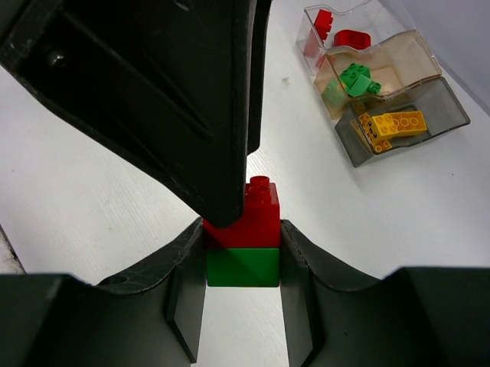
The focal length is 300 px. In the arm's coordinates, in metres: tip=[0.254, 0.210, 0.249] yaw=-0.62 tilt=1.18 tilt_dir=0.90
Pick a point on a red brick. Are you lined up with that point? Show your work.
Red brick: pixel (256, 214)
Where the gripper would land if lowered vertically: (242, 224)
Gap right in the picture: about 0.003 m
Gap up in the picture: about -0.002 m
Picture right, in the arm's axes = (cos(yaw), sin(yaw)) = (cos(-0.62), sin(-0.62)) = (0.814, -0.581)
Picture up, in the arm's axes = (-sin(yaw), cos(yaw)) = (0.581, 0.814)
Move = gap right * picture right + gap up * picture up = 0.003 * (0.814, -0.581) + (-0.002) * (0.581, 0.814) = (0.001, -0.003) m
New position = tip + move = (0.254, 0.210) + (0.001, -0.003) = (0.255, 0.207) m
Distance to move = sqrt(0.001^2 + (-0.003)^2) = 0.003 m
Lined up (within 0.02 m)? 0.003 < 0.02, so yes
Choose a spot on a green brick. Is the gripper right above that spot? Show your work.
Green brick: pixel (243, 265)
Where the gripper would land if lowered vertically: (242, 224)
Gap right in the picture: about -0.001 m
Gap up in the picture: about -0.021 m
Picture right, in the arm's axes = (cos(yaw), sin(yaw)) = (cos(-0.62), sin(-0.62)) = (0.814, -0.581)
Picture up, in the arm's axes = (-sin(yaw), cos(yaw)) = (0.581, 0.814)
Move = gap right * picture right + gap up * picture up = -0.001 * (0.814, -0.581) + (-0.021) * (0.581, 0.814) = (-0.013, -0.017) m
New position = tip + move = (0.254, 0.210) + (-0.013, -0.017) = (0.241, 0.193) m
Distance to move = sqrt((-0.013)^2 + (-0.017)^2) = 0.021 m
Lined up (within 0.02 m)? 0.021 >= 0.02, so no
